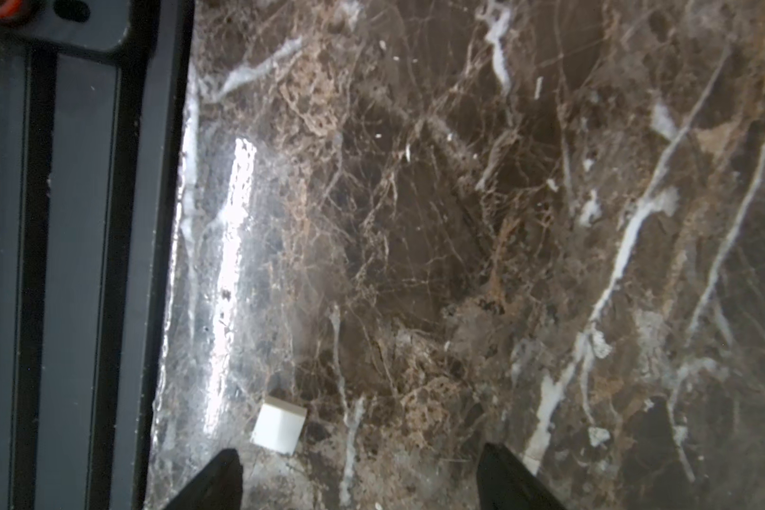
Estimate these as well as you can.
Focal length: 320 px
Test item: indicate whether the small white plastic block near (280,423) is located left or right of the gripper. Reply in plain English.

To reach the small white plastic block near (280,423), the hand has to go left.

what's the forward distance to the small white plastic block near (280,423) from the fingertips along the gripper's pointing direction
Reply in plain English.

The small white plastic block near (280,423) lies ahead of the gripper tips, along the gripper axis, by 1.0 in.

